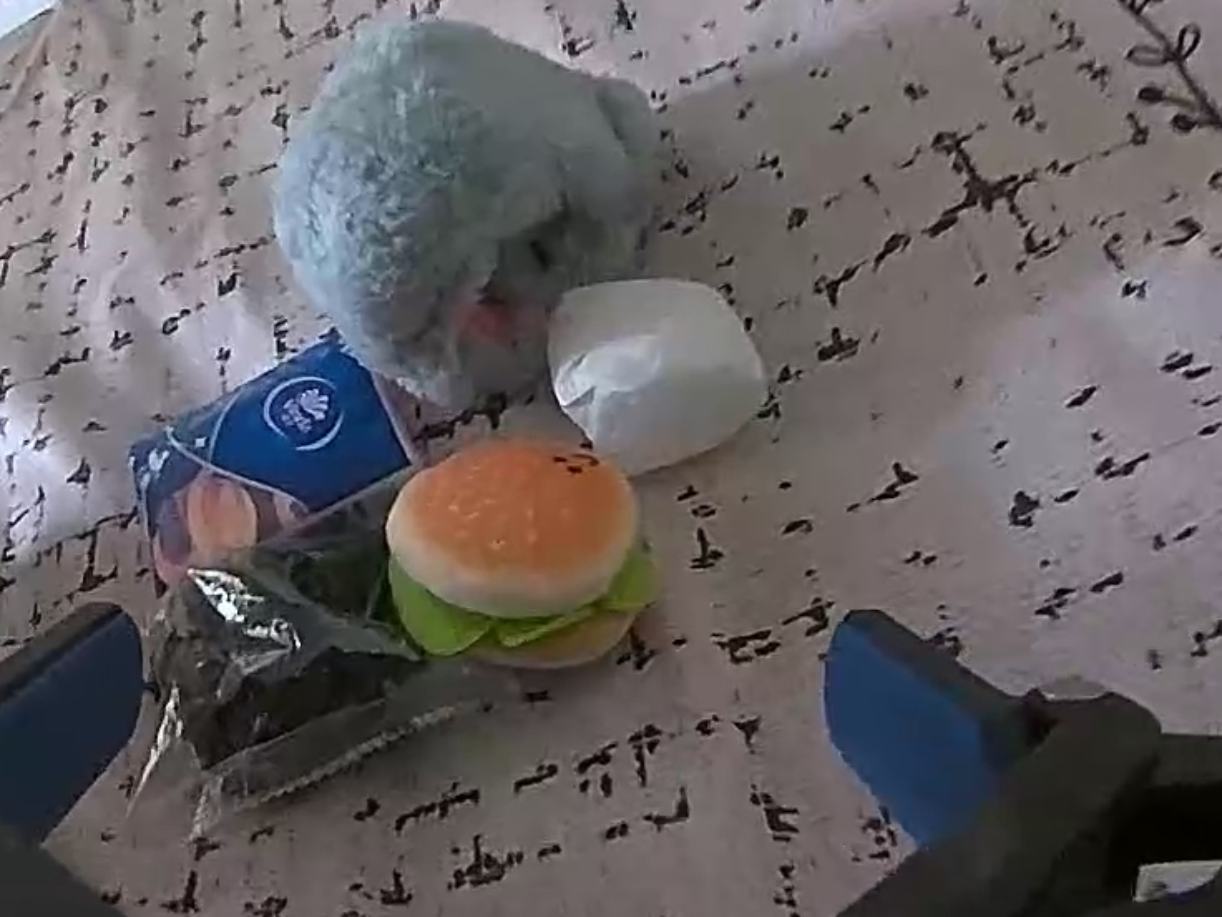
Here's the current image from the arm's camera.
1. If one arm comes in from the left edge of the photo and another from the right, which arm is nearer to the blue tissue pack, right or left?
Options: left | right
left
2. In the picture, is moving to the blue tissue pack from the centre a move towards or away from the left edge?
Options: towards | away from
towards
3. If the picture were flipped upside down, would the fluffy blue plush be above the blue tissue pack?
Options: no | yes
no
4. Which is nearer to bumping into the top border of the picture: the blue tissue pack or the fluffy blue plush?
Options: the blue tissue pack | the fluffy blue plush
the fluffy blue plush
